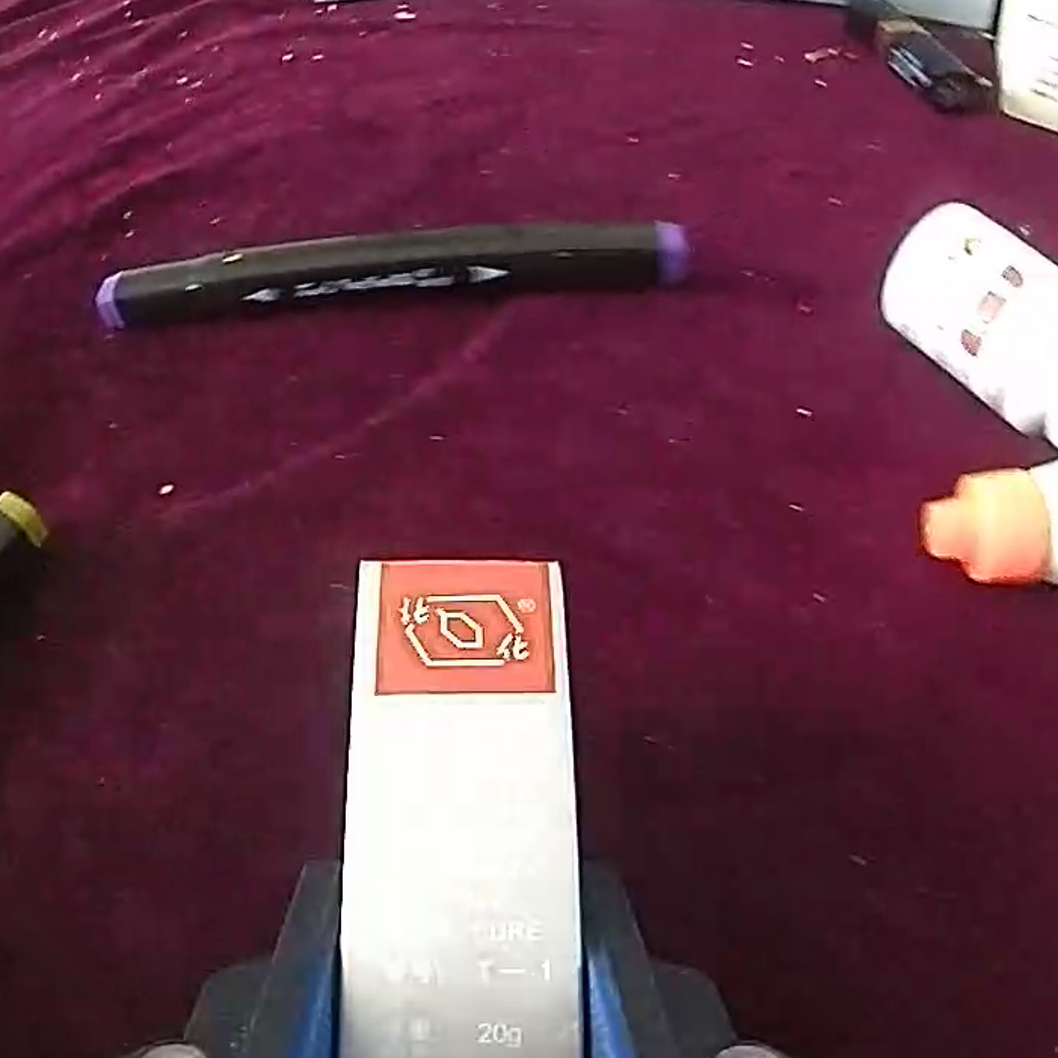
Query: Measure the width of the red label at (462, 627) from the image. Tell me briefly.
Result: 2.2 cm wide.
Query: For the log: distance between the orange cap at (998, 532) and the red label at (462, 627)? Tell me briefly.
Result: The distance is about 10.3 cm.
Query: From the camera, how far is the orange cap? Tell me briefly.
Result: Somewhere near 14.6 cm.
